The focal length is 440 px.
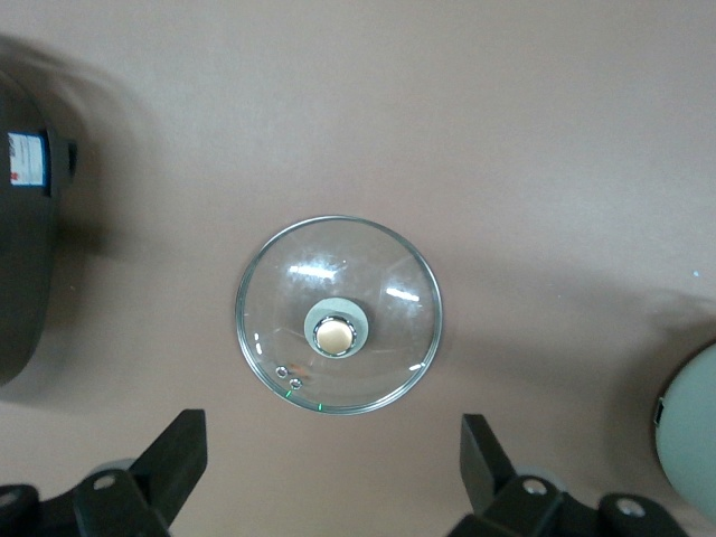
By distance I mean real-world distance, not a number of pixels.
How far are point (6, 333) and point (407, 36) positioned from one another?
0.499 m

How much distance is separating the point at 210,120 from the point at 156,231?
0.459 feet

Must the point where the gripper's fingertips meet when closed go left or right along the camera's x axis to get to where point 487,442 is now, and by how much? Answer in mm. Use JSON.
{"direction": "right", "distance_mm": 48}

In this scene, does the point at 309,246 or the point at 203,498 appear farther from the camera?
the point at 203,498

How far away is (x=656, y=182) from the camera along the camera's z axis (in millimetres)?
481

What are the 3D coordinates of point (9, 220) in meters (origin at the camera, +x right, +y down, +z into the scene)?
(-0.302, -0.045, 0.369)

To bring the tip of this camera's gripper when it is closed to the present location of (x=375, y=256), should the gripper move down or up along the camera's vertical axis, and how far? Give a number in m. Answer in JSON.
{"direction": "up", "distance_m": 0.081}

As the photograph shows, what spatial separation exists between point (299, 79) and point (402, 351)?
1.070 ft

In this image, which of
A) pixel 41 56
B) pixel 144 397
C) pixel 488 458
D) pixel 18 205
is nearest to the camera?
pixel 488 458

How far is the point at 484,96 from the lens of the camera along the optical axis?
18.31 inches

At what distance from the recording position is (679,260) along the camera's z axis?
0.497 meters

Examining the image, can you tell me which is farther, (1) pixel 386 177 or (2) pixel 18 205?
(1) pixel 386 177

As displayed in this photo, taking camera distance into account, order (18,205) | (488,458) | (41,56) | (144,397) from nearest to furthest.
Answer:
(488,458)
(18,205)
(41,56)
(144,397)

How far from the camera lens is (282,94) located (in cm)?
46.5

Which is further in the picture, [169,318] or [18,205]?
[169,318]

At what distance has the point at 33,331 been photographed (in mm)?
453

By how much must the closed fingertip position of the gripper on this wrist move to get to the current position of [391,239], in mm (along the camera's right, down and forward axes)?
(44, -100, 329)

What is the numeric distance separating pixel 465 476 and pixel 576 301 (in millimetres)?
426

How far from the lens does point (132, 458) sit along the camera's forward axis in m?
0.548

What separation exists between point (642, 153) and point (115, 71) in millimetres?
581

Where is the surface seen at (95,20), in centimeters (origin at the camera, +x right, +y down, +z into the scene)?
(-27.9, -26.5, 45.1)

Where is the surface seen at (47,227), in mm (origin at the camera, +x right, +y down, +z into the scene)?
(-313, -46, 428)

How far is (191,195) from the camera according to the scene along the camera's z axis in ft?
1.593

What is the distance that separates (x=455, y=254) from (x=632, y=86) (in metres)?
0.259

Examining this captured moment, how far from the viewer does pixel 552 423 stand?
536 millimetres

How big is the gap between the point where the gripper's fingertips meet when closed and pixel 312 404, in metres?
0.381

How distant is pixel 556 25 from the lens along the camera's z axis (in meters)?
0.452
